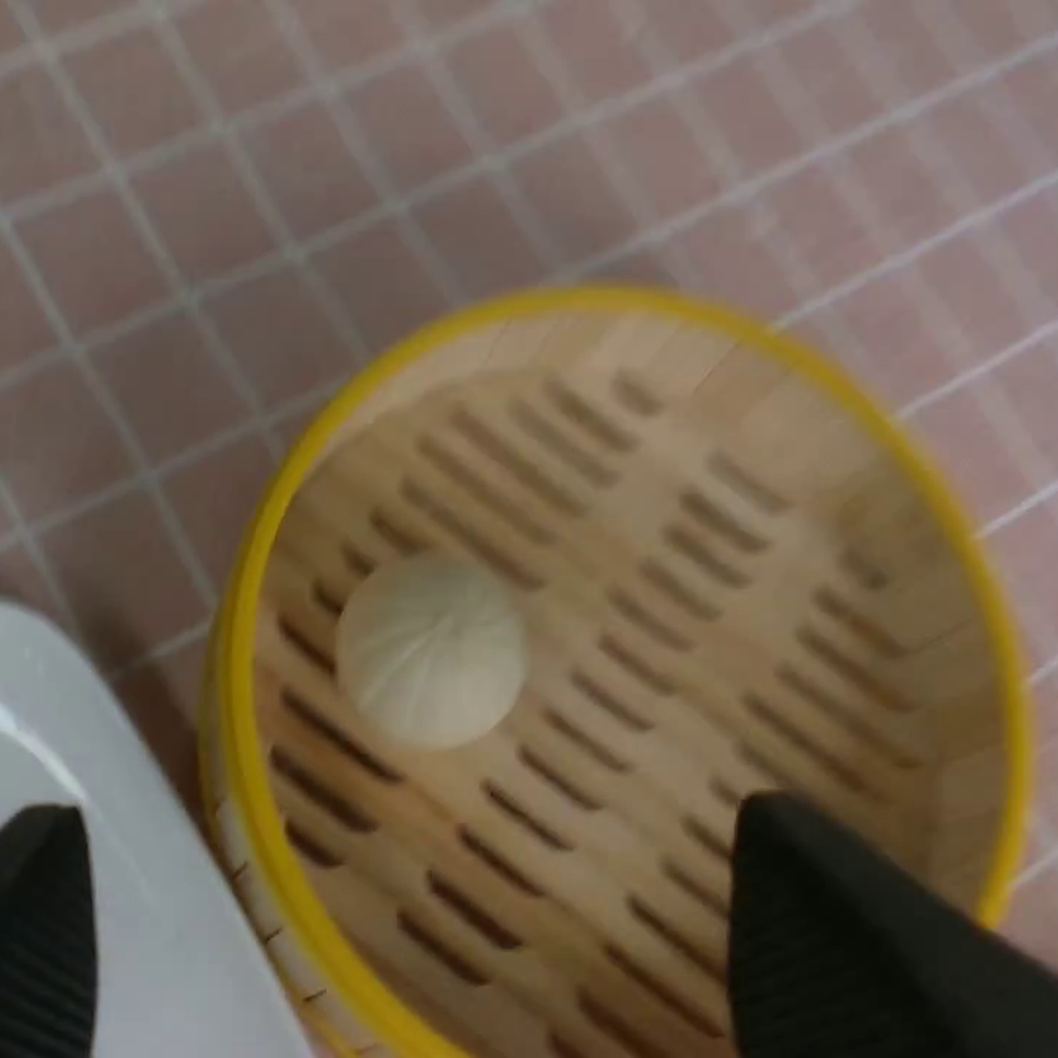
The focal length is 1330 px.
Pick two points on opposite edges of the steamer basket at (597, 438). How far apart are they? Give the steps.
True size ~ 22.6 cm
Edge pixels: (209, 673), (1020, 673)
Size in the image = 1020 - 209 = 811 px
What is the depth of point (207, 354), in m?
0.432
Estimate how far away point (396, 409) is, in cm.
40.5
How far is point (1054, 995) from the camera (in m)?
0.082
